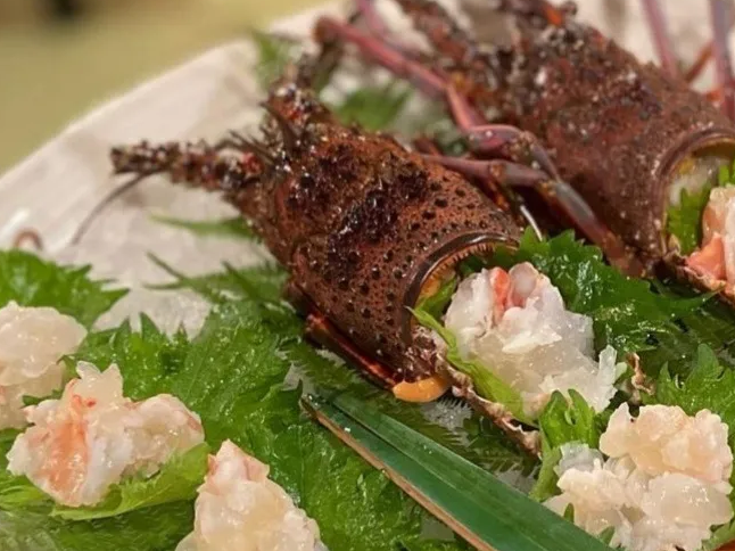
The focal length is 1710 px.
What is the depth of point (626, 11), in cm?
63.7
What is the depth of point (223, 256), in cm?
58.1
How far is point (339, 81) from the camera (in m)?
0.64
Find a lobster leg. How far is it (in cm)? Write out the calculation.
Pixel: (387, 58)
Opposite edges: (319, 19), (478, 116)
Span in the image = √((478 - 319)² + (116 - 19)²) = 186 px
Real span ≈ 6.6 cm
Distance from the camera = focal length · real span / span in the image = 1710 · 6.6 / 186 = 60.7 cm
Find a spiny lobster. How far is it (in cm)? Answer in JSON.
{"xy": [381, 260], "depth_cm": 49.5}
